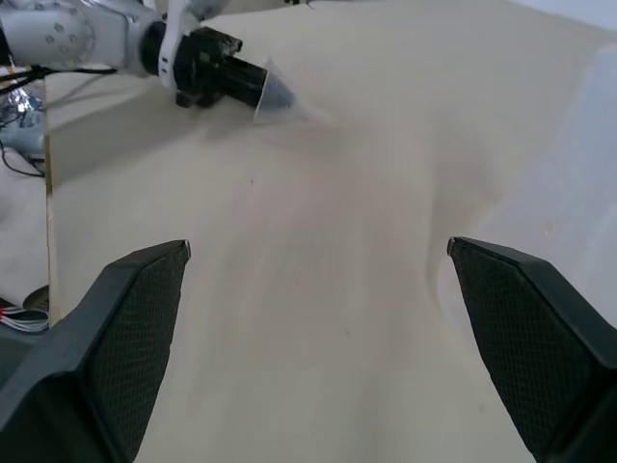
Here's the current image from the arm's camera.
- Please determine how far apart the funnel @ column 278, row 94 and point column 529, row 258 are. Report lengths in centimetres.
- The distance is about 29.0 cm.
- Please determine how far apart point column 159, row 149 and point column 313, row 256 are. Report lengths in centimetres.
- The distance is about 16.7 cm.
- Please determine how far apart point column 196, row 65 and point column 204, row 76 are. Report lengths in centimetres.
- The distance is about 1.1 cm.
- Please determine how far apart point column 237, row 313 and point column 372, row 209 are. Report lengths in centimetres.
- The distance is about 11.1 cm.
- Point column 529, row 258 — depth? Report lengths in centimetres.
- It's 7.7 cm away.
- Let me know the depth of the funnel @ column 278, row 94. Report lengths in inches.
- The funnel @ column 278, row 94 sits about 13.0 in away.
